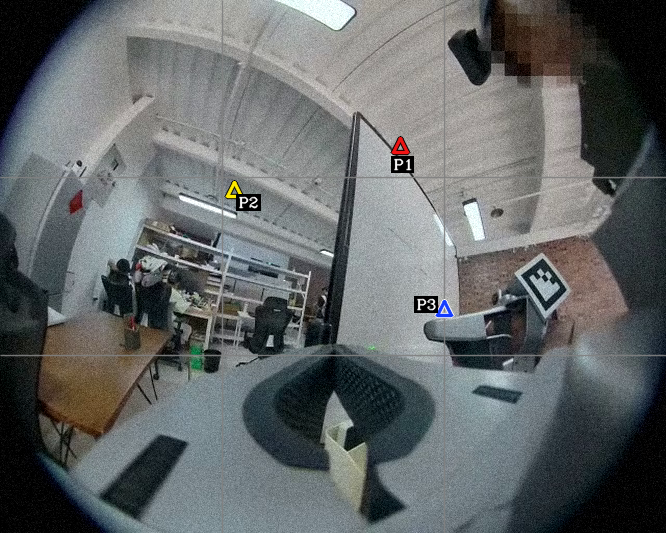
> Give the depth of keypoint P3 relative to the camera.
2 feet
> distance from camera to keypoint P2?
9 feet
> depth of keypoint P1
5 feet
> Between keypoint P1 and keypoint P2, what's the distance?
11 feet
